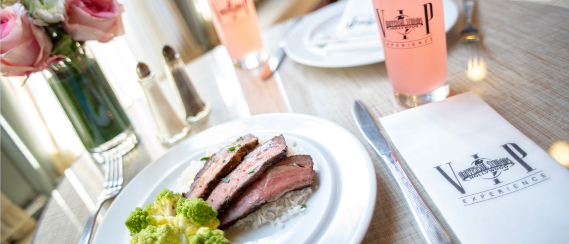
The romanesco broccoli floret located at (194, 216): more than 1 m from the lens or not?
No.
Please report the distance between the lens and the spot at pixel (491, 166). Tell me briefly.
0.423 m, roughly.
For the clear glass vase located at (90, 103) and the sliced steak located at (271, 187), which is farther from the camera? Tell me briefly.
The clear glass vase is further away.
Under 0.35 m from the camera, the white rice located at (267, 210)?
No.
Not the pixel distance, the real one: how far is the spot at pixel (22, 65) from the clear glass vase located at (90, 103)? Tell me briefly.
Approximately 0.106 m.
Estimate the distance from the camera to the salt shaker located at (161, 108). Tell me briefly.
0.672 m.
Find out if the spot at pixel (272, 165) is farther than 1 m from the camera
No.
